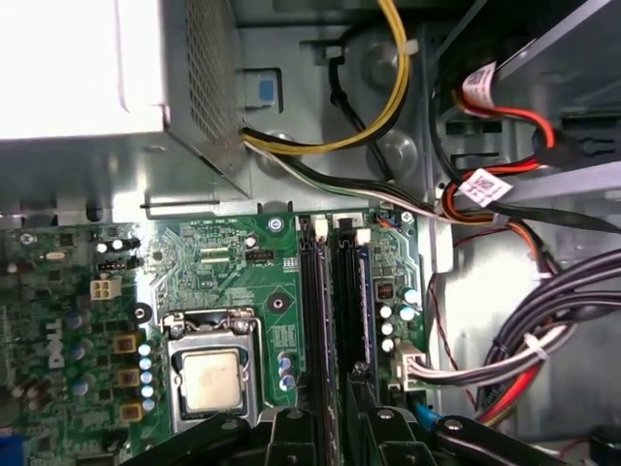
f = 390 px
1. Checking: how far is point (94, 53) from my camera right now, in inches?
~2.7 inches
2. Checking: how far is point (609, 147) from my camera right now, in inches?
~8.9 inches
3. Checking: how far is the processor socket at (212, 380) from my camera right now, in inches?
~8.1 inches
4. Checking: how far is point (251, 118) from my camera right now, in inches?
~8.7 inches
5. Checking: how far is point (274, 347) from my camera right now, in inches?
~8.3 inches
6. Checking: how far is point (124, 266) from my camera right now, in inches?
~8.2 inches
